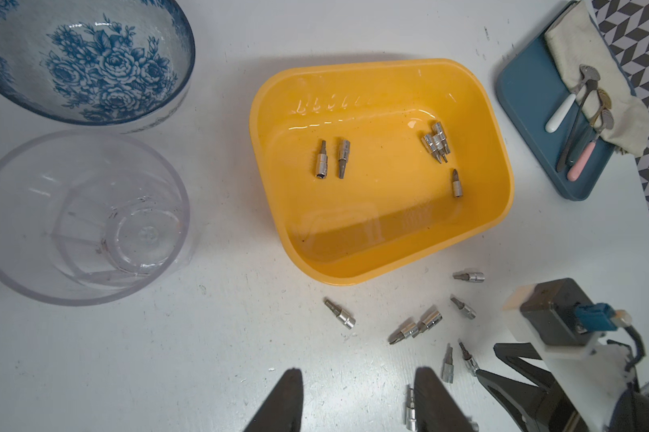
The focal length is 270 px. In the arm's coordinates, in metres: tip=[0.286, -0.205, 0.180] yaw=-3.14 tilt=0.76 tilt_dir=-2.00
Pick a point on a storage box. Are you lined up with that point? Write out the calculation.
Storage box: pixel (379, 214)
Where the gripper would land if lowered vertically: (269, 310)
Offset right in the image ≈ 0.115 m
Offset up in the image ≈ 0.091 m
Image right, in the arm's axes = (cos(yaw), sin(yaw)) = (cos(-3.14), sin(-3.14)) = (-1.000, -0.002)
Image up, in the arm's axes = (-sin(yaw), cos(yaw)) = (0.002, -1.000)
Move = offset right × image right + offset up × image up = 0.115 × (-1.000, -0.002) + 0.091 × (0.002, -1.000) = (-0.115, -0.091) m
Goal = tip + move = (0.286, -0.205) + (-0.115, -0.091) = (0.171, -0.296) m
Distance to move = √((-0.115)² + (-0.091)²) = 0.147 m
Lined up (within 0.02 m)? 0.147 ≥ 0.02, so no
